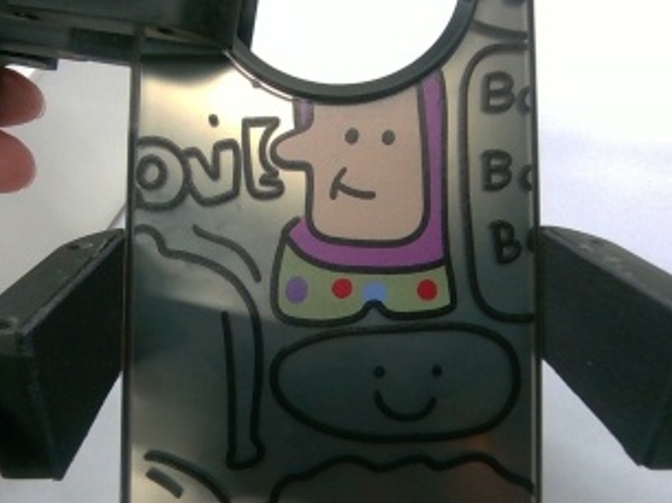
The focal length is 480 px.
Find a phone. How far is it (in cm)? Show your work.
Position in the image: (332, 363)
Endpoints: (130, 263), (534, 263)
Size in the image = 534 - 130 = 404 px
Actual size ≈ 7.5 cm
Depth = focal length × actual size / size in the image = 480 × 7.5 / 404 = 8.9 cm
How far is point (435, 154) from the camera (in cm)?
9.9
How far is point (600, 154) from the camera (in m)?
0.192
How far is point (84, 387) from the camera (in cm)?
7.7
